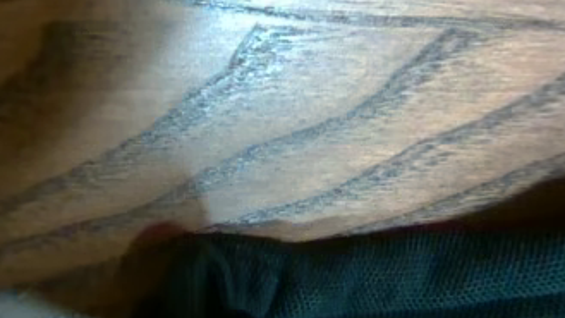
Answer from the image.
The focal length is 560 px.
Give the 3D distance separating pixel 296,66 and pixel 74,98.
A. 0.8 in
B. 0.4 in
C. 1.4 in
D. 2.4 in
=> C. 1.4 in
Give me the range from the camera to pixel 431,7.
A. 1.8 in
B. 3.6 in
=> B. 3.6 in
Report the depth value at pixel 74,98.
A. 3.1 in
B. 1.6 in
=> A. 3.1 in
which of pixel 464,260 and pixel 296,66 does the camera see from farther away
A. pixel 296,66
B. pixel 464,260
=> B. pixel 464,260
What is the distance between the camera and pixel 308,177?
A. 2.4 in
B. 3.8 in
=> B. 3.8 in
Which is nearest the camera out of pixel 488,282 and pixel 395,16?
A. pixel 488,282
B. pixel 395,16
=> B. pixel 395,16
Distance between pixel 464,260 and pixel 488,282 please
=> 0.3 in
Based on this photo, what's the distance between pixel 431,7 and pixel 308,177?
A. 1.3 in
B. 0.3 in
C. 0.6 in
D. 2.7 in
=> A. 1.3 in
